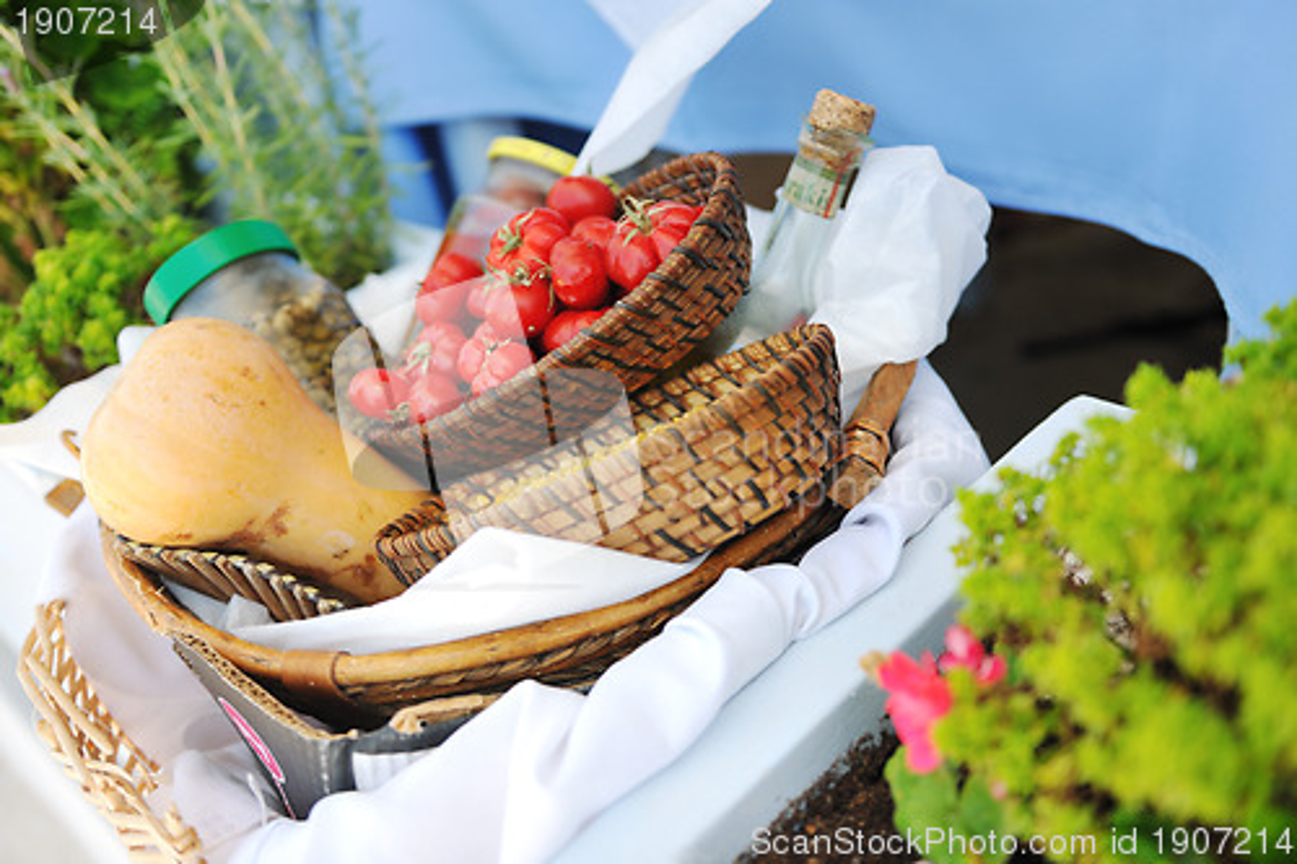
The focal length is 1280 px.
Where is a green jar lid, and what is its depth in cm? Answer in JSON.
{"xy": [208, 260], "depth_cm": 74.6}
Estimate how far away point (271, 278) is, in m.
0.772
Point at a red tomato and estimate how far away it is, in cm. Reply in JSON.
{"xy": [647, 240], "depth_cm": 61.8}
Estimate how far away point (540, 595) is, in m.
0.568
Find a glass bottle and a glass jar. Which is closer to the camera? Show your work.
Glass bottle: pixel (802, 219), depth ≈ 68.5 cm
Glass jar: pixel (258, 297), depth ≈ 76.1 cm
Depths: 68.5 < 76.1
Closer to the camera: glass bottle
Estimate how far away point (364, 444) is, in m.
0.674
